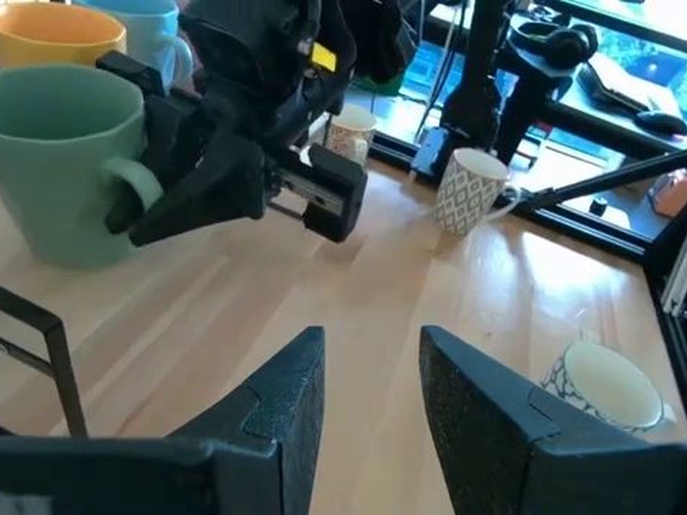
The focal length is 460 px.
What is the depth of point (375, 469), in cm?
39.6
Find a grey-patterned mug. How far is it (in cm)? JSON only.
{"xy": [596, 379], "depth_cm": 41.1}
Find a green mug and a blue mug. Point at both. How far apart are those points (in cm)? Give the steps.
Green mug: pixel (52, 115), depth ≈ 28.0 cm
Blue mug: pixel (156, 47), depth ≈ 39.8 cm
Difference across the image ≈ 9.8 cm
Depth difference = 39.8 − 28.0 = 11.8 cm
Distance = √(difference across the image² + depth difference²) = √(9.8² + 11.8²) = 15.3 cm
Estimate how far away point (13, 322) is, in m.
0.224
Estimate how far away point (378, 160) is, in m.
0.824
